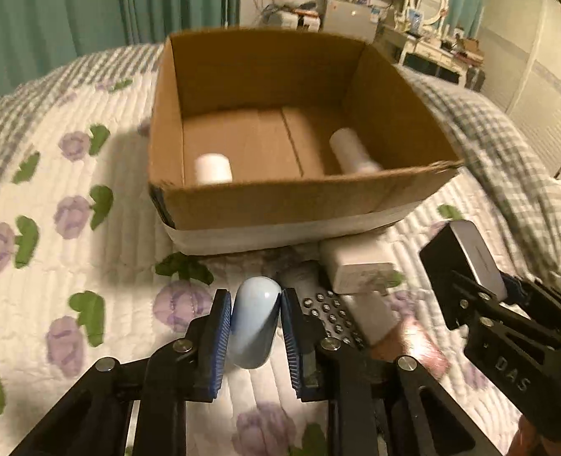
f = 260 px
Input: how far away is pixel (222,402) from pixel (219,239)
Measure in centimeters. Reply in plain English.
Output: The actual distance between pixel (219,239) and pixel (222,402) is close to 10.5 cm.
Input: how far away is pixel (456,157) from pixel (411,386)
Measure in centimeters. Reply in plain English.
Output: The actual distance between pixel (411,386) and pixel (456,157) is close to 17.6 cm.
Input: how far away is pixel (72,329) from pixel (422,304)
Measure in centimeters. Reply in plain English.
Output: The actual distance between pixel (422,304) and pixel (72,329) is close to 28.6 cm.
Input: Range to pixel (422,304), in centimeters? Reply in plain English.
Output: Measured from the camera, pixel (422,304) is 20.4 cm away.
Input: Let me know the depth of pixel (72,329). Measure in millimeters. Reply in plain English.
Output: Pixel (72,329) has a depth from the camera of 124 mm.
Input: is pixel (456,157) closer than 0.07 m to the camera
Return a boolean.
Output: False
